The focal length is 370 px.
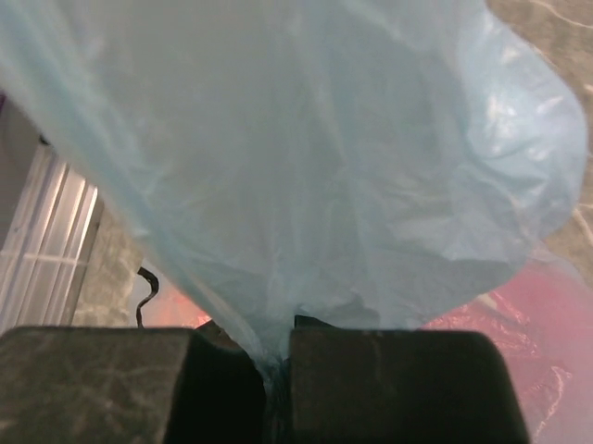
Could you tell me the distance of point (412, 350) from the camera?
33 mm

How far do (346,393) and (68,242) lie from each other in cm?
36.0

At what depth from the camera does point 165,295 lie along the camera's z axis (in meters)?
0.285

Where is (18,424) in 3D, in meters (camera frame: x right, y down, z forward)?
(-0.023, 0.017, 0.029)

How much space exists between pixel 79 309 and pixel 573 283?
0.358 metres

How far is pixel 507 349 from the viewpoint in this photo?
0.212 meters

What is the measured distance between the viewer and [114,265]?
30.2 cm

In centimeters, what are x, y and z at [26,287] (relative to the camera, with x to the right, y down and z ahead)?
(-24.6, 6.0, 32.0)

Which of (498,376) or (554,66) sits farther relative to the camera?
(554,66)

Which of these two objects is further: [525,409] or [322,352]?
[525,409]

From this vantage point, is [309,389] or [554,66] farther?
[554,66]

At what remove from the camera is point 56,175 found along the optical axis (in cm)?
34.6

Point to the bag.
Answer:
[306,157]

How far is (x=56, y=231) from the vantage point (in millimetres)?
328

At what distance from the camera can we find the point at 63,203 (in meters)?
0.334

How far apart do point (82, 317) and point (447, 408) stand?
336 millimetres

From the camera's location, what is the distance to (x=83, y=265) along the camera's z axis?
0.310 metres

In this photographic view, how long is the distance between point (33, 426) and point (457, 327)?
0.231 metres
